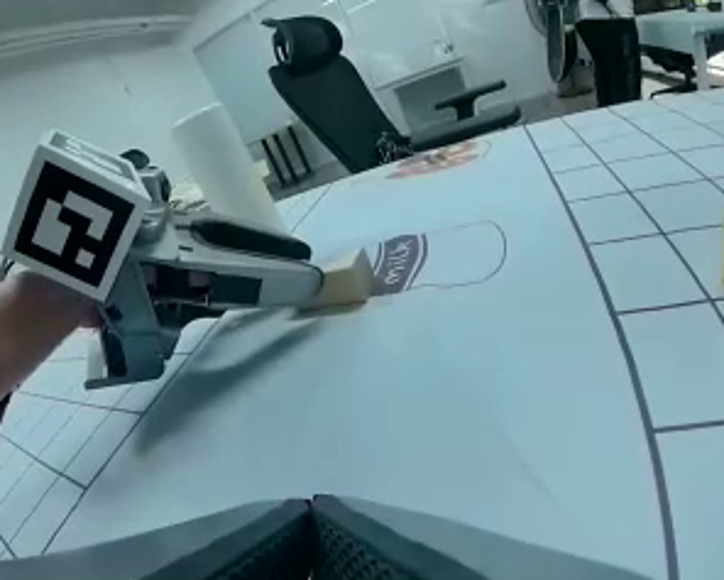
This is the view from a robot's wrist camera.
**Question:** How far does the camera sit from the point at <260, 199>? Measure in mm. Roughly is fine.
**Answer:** 371mm

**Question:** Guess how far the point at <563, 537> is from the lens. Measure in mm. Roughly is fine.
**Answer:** 100mm

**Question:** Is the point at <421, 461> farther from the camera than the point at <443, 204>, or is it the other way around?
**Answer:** the point at <443, 204>

